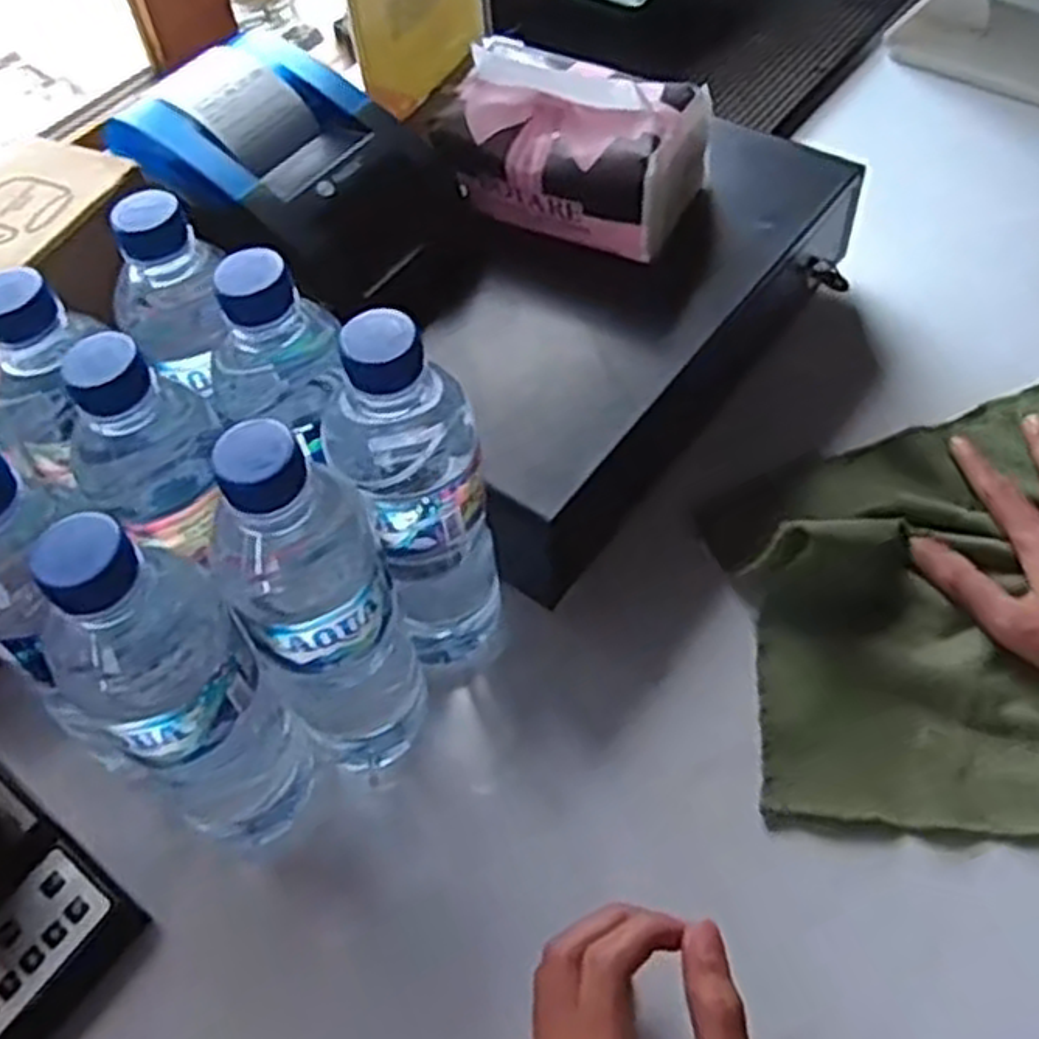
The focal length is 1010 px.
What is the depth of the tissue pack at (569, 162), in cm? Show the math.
Opposite edges: (426, 114), (704, 183)
Physical span ≈ 16.8 cm
Apparent span = √((704 − 426)² + (183 − 114)²) = 286 px
Depth = focal length × physical span / apparent span = 1010 × 16.8 / 286 = 59.3 cm
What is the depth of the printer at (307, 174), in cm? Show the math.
Opposite edges: (205, 53), (461, 258)
Physical span ≈ 18.7 cm
Apparent span = √((461 − 205)² + (258 − 53)²) = 328 px
Depth = focal length × physical span / apparent span = 1010 × 18.7 / 328 = 57.6 cm
